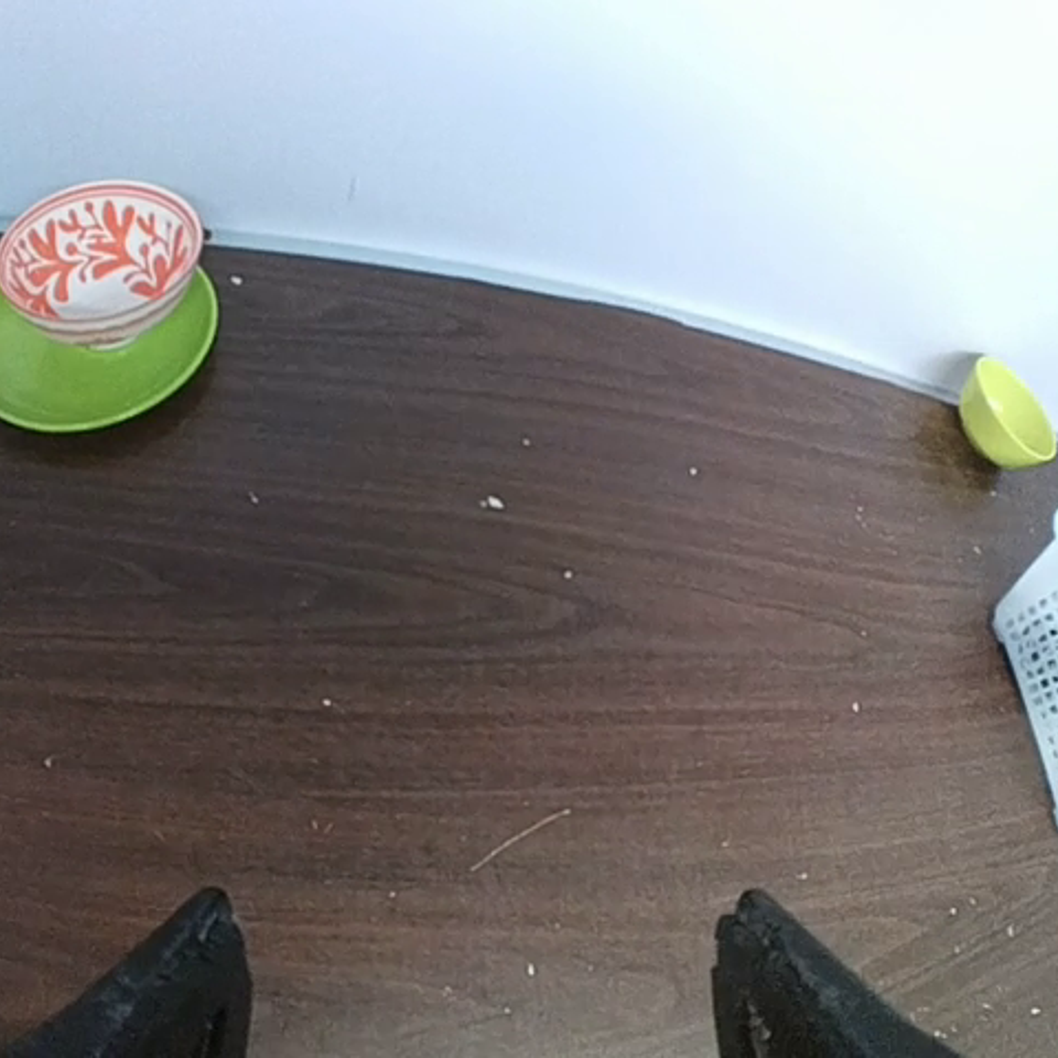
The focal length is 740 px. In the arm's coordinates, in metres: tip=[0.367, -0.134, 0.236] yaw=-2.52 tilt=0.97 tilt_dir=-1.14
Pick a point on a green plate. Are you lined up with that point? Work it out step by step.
Green plate: at (42, 384)
Going straight down, the gripper lands at: (337, 934)
Error right in the picture ≈ -0.189 m
Error up in the picture ≈ 0.250 m
Picture right, in the arm's axes = (cos(yaw), sin(yaw)) = (cos(-2.52), sin(-2.52)) = (-0.813, -0.582)
Picture up, in the arm's axes = (-sin(yaw), cos(yaw)) = (0.582, -0.813)
Move = error right · picture right + error up · picture up = -0.189 · (-0.813, -0.582) + 0.250 · (0.582, -0.813) = (0.299, -0.093) m
New position = tip + move = (0.367, -0.134) + (0.299, -0.093) = (0.666, -0.227) m
Length of the move = √(0.299² + (-0.093)²) = 0.313 m
Lined up (within 0.02 m)? 0.313 ≥ 0.02, so no
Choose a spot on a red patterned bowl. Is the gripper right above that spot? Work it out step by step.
Red patterned bowl: at (95, 263)
Going straight down, the gripper lands at: (337, 934)
Error right in the picture ≈ -0.181 m
Error up in the picture ≈ 0.326 m
Picture right, in the arm's axes = (cos(yaw), sin(yaw)) = (cos(-2.52), sin(-2.52)) = (-0.813, -0.582)
Picture up, in the arm's axes = (-sin(yaw), cos(yaw)) = (0.582, -0.813)
Move = error right · picture right + error up · picture up = -0.181 · (-0.813, -0.582) + 0.326 · (0.582, -0.813) = (0.337, -0.160) m
New position = tip + move = (0.367, -0.134) + (0.337, -0.160) = (0.704, -0.294) m
Length of the move = √(0.337² + (-0.160)²) = 0.373 m
Lined up (within 0.02 m)? 0.373 ≥ 0.02, so no
